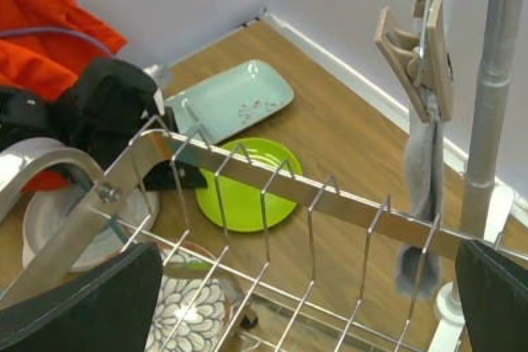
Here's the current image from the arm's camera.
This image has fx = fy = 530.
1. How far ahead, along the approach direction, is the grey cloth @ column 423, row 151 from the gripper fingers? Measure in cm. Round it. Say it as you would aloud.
Ten centimetres
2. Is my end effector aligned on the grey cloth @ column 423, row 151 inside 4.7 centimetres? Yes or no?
No
